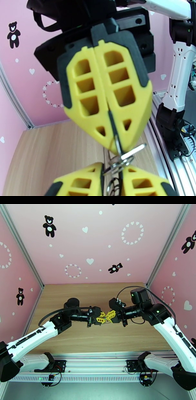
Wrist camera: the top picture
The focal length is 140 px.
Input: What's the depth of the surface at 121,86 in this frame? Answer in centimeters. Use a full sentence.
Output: From the lens, the surface at 121,86 is about 7.2 cm away.
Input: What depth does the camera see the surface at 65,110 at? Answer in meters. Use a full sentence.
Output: The range from the camera to the surface at 65,110 is 0.078 m.
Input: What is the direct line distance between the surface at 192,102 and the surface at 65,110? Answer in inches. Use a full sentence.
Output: The vector from the surface at 192,102 to the surface at 65,110 has a length of 25.4 in.
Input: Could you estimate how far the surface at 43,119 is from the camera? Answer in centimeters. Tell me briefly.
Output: The surface at 43,119 is at a depth of 81.7 cm.
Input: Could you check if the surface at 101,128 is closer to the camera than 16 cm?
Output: yep
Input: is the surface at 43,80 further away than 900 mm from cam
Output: nope
